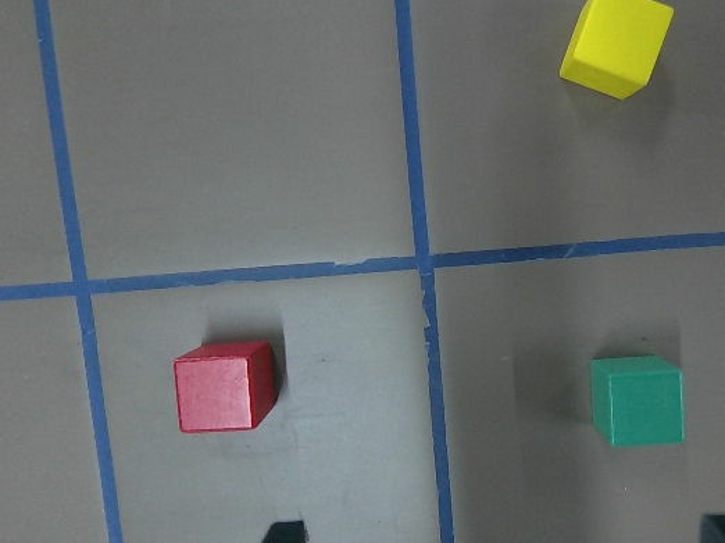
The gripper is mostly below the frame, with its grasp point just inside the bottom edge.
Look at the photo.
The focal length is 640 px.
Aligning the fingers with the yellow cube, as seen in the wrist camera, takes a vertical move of nineteen centimetres up.
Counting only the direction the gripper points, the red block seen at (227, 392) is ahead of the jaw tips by twenty-three centimetres.
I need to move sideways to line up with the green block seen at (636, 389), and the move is eleven centimetres right.
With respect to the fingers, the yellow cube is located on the right.
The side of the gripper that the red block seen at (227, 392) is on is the left.
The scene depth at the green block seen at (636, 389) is forty-one centimetres.
